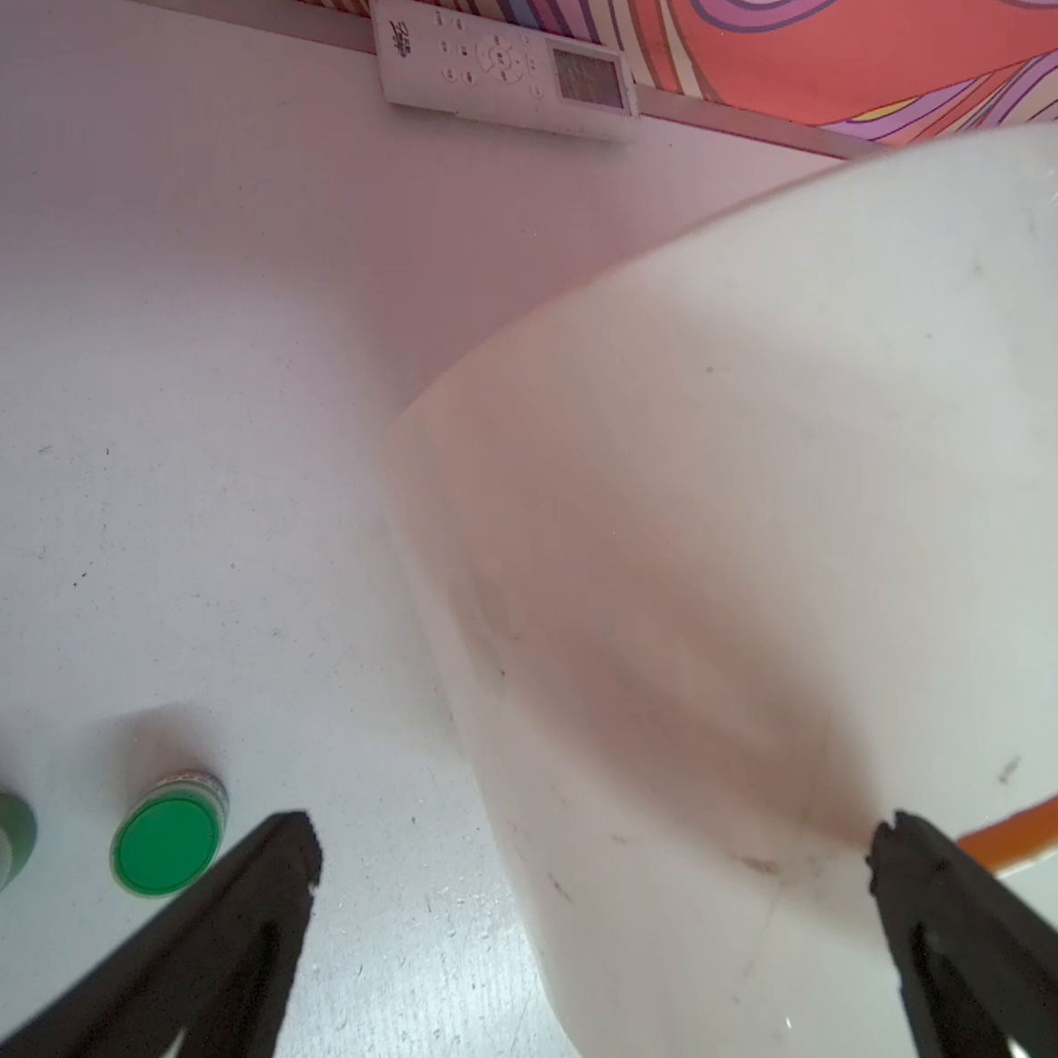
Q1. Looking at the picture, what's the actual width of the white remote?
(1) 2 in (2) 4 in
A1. 1

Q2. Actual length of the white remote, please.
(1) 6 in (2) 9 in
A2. 1

